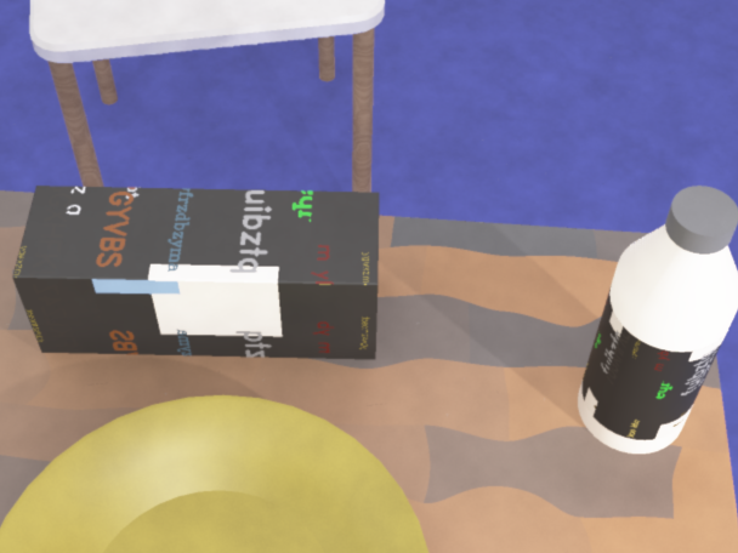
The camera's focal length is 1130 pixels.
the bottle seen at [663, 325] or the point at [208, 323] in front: The bottle seen at [663, 325]
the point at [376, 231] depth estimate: 63 centimetres
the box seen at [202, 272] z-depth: 61 centimetres
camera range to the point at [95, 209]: 63 centimetres
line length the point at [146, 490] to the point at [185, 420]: 4 centimetres
